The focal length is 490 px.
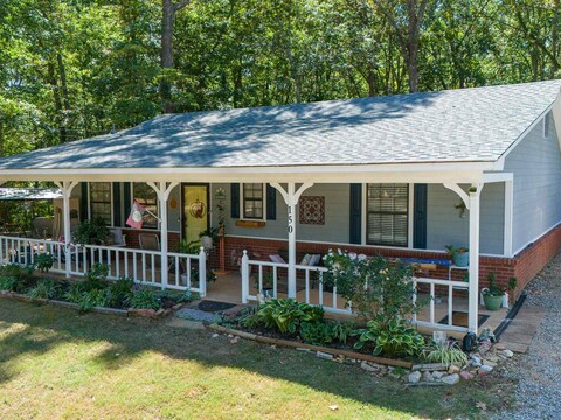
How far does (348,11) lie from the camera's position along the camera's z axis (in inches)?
946

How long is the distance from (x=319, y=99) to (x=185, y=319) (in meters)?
19.7

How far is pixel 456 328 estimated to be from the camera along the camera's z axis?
7184 mm

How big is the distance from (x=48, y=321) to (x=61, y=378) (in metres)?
2.51

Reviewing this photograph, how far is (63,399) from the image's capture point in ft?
19.6

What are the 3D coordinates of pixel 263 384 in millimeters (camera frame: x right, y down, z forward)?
(-211, 2153, 6078)

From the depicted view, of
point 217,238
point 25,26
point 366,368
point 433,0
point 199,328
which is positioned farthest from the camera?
point 433,0

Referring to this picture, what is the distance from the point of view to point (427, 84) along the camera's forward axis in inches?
1052

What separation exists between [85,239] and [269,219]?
469cm

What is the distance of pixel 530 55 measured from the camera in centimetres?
2575

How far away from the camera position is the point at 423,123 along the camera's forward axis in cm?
951

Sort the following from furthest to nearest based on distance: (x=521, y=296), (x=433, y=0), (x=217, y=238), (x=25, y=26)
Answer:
1. (x=433, y=0)
2. (x=25, y=26)
3. (x=217, y=238)
4. (x=521, y=296)

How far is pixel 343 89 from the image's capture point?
28783 mm

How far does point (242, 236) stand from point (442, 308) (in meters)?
5.15

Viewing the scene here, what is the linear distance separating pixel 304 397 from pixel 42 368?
3758mm

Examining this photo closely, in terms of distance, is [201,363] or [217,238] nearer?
[201,363]

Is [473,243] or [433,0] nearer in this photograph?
[473,243]

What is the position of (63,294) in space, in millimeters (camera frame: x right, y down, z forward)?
(-4400, 1719, 9883)

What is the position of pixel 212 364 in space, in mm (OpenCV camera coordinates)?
(-928, 2097, 6658)

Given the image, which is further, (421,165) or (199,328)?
(199,328)

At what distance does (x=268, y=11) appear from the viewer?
23.7m

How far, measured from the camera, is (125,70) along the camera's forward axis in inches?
779

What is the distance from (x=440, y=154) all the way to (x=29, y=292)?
836 cm
